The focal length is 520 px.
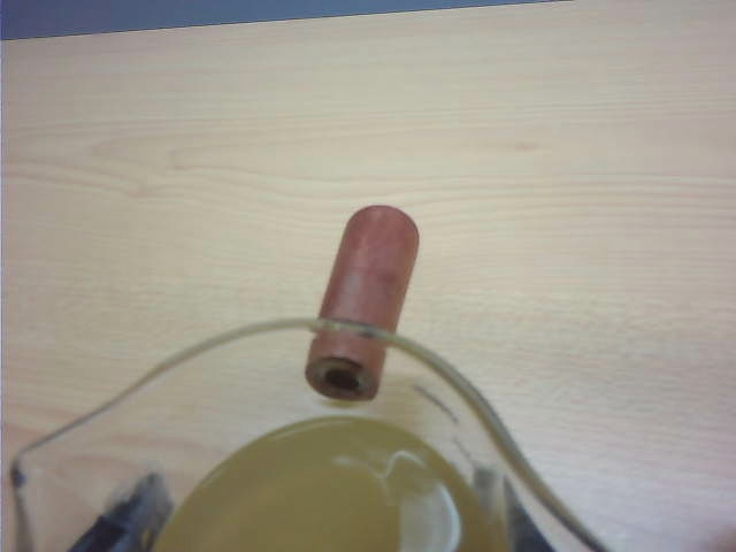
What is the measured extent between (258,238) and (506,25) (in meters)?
0.23

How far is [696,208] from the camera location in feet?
0.58

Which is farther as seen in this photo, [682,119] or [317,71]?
[317,71]

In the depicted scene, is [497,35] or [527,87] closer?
[527,87]

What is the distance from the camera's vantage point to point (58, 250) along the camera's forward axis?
0.21 meters

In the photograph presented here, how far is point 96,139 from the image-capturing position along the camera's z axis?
281 mm

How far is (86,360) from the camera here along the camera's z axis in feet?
0.53

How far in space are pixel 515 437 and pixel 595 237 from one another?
0.265ft

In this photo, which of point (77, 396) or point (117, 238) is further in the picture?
point (117, 238)

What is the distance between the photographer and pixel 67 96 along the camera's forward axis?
1.107 ft

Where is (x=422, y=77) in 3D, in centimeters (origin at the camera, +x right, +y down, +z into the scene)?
(2.6, -10.8, 28.8)

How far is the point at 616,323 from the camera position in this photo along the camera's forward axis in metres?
0.15

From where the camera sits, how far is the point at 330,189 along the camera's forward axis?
8.53 inches

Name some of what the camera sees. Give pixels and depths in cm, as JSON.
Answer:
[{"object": "brown stub handle", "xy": [367, 298], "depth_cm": 10.1}]

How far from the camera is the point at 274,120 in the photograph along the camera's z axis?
0.27 metres

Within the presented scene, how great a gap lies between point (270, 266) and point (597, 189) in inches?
4.80

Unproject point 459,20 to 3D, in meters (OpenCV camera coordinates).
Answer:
(0.056, -0.168, 0.347)

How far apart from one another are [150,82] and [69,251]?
0.571 ft
